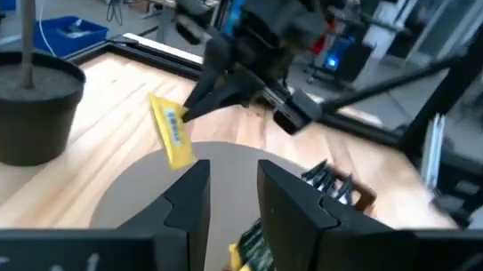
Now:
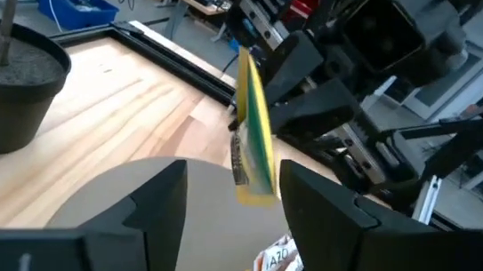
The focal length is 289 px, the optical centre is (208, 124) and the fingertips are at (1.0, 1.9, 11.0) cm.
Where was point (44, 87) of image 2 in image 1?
[68, 98]
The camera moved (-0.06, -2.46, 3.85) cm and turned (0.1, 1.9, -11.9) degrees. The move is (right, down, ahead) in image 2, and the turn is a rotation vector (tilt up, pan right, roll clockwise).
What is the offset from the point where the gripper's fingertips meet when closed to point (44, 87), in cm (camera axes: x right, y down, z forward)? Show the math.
Match in image 1: (68, 98)
Lens distortion: small
Without the rotation = (68, 98) rotated by (-0.1, -1.9, 11.9) degrees = (65, 68)
Parallax in x = 65 - 44 = 21 px
Pixels from centre = 65 - 208 = -143 px
Depth = (focal length * move right - pixels from centre * move ahead) / parallax = (289 * (-0.06) - (-143) * 3.85) / 21 = (-17.34 - (-550.55)) / 21 = 533.21 / 21 = 25.4 cm
Right of the camera = (x - centre x) * depth / focal length = (44 - 208) * 25.4 / 289 = -14.4 cm
Down from the camera = (y - centre y) * depth / focal length = (87 - 124) * 25.4 / 289 = -3.3 cm
From the fingertips = (right, down, depth) - fingertips = (-14.4, -3.3, 25.4) - (1.0, 1.9, 11.0) = (-15.4, -5.2, 14.4) cm
Would closing now pinch that exact spot? no
